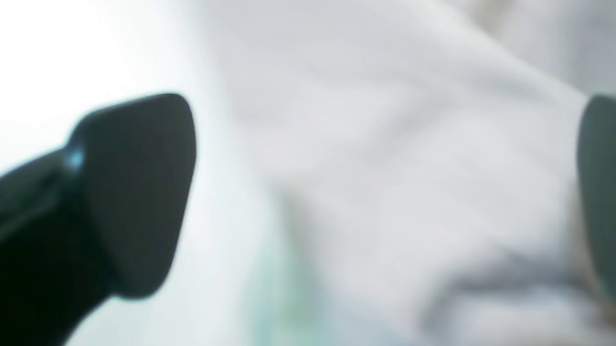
- distance camera to the surface at [596, 324] (cm): 17.7
- distance camera to the surface at [320, 158] (cm): 17.8
- distance camera to the surface at [483, 115] (cm): 18.5
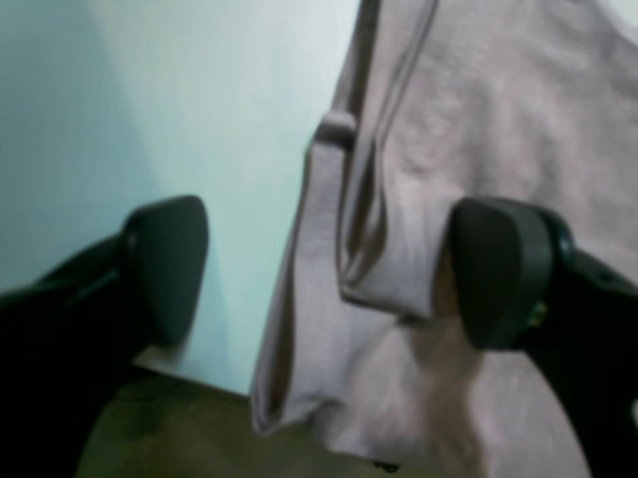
- distance camera to the surface at [498, 98] (cm): 11.4
- distance camera to the surface at [383, 30] (cm): 11.0
- distance camera to the surface at [460, 72] (cm): 11.2
